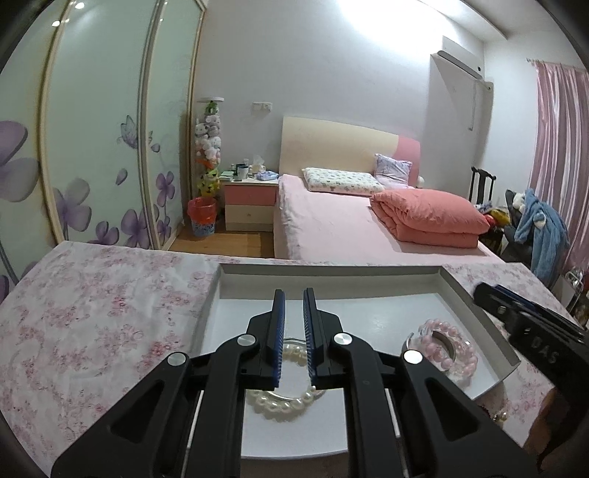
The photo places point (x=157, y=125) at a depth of 1.2 m.
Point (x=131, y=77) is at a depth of 0.8 m.
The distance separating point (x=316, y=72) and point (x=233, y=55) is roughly 0.8 m.
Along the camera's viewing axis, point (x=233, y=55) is 1.6 m out.
